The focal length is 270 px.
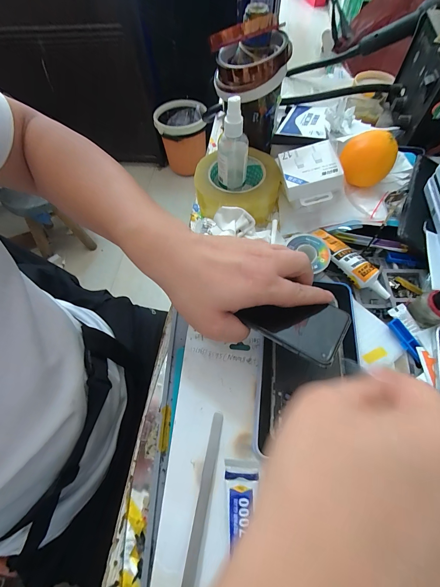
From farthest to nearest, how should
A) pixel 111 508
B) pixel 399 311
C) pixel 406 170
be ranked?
1. pixel 111 508
2. pixel 406 170
3. pixel 399 311

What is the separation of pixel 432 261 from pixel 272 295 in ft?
0.713

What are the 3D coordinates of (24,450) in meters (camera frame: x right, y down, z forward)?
(-0.191, 0.153, 0.264)

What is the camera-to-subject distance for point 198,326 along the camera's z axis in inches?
8.96

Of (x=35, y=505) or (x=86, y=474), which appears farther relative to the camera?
(x=86, y=474)

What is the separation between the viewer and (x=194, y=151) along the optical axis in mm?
1294

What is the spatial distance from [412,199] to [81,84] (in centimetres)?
148.7

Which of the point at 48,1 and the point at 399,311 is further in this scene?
the point at 48,1

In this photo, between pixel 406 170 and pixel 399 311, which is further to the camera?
pixel 406 170

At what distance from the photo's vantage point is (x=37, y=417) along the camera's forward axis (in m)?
0.281

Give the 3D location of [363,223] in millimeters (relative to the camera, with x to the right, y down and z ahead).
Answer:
(181, -88, 339)

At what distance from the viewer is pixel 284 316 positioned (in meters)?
0.242

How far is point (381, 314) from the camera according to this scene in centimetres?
30.7

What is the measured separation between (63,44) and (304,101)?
123.5cm

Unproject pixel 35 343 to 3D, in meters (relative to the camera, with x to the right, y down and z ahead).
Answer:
(-0.210, 0.057, 0.307)

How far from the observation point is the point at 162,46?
1111 mm

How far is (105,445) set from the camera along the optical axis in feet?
1.297

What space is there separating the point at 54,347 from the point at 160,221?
0.221 metres

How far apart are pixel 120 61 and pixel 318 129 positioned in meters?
1.175

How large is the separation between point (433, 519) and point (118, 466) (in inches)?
20.75

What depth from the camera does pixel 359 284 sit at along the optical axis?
12.33 inches

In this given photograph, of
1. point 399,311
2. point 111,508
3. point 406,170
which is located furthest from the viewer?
point 111,508

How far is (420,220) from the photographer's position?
0.328 meters
